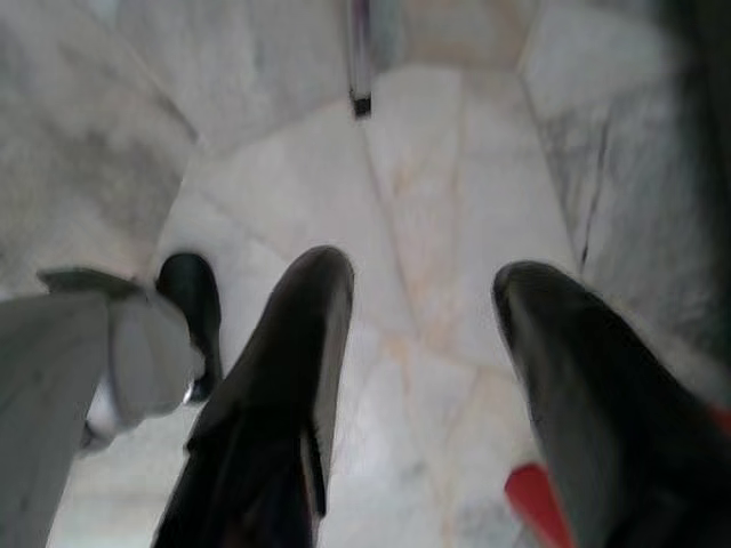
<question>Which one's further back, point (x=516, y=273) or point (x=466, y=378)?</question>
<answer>Point (x=466, y=378)</answer>
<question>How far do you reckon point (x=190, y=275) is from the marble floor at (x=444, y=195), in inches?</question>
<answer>Roughly 13.8 inches</answer>
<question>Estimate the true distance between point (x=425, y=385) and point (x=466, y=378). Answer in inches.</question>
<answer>Roughly 2.4 inches</answer>
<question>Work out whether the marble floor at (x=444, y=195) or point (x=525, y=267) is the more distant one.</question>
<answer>The marble floor at (x=444, y=195)</answer>
